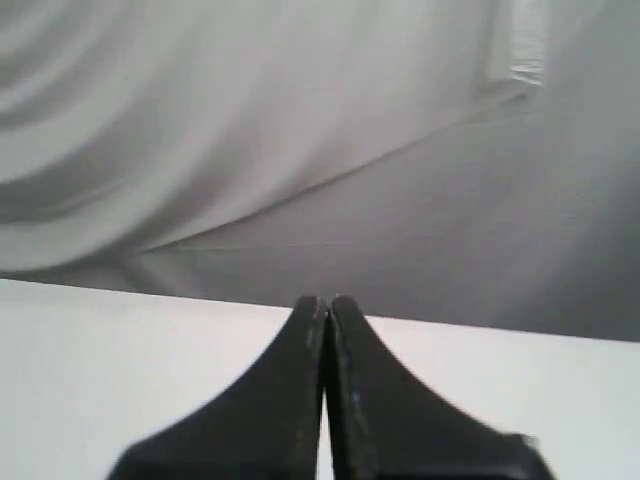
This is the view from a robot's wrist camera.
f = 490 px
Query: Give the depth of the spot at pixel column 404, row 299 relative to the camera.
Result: roughly 116.7 cm
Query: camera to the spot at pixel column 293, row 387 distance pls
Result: roughly 7.4 cm
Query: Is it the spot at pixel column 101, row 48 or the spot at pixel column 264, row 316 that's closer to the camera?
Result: the spot at pixel column 264, row 316
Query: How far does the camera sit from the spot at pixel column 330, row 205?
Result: roughly 109.3 cm
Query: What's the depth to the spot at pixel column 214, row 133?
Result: roughly 104.6 cm
